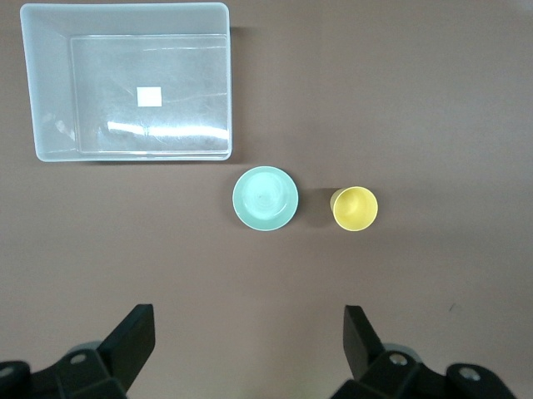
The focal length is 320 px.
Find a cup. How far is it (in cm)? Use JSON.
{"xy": [354, 204], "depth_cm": 62.0}
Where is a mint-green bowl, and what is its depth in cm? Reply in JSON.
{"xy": [265, 193], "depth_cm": 63.0}
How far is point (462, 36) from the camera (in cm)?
58.7
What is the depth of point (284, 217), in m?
0.610
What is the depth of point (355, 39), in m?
0.588
